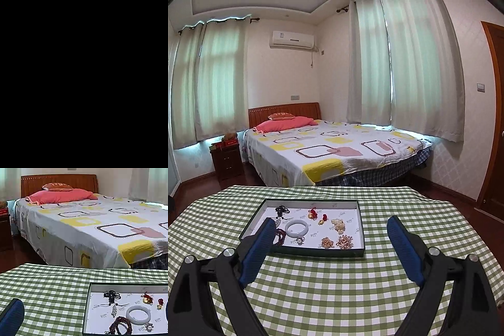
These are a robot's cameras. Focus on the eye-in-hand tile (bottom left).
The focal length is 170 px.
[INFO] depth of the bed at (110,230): 94 centimetres
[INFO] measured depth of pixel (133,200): 229 centimetres
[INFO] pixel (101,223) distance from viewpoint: 106 centimetres
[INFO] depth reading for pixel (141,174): 203 centimetres
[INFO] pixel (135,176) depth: 214 centimetres
